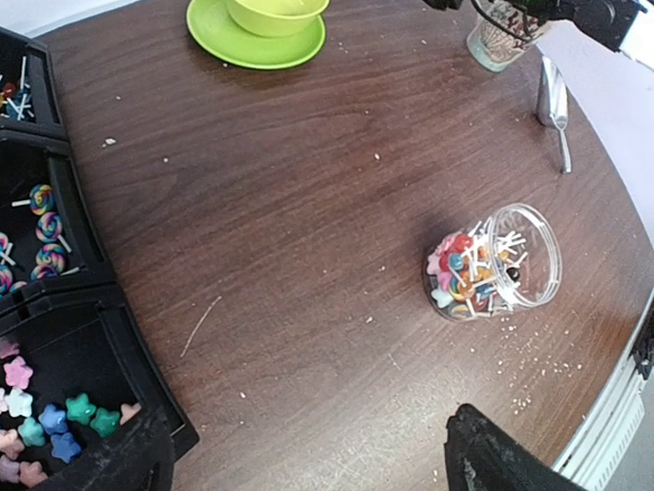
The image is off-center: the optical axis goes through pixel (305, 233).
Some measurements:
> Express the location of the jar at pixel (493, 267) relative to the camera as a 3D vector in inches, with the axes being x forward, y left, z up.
9.9, -5.4, -1.0
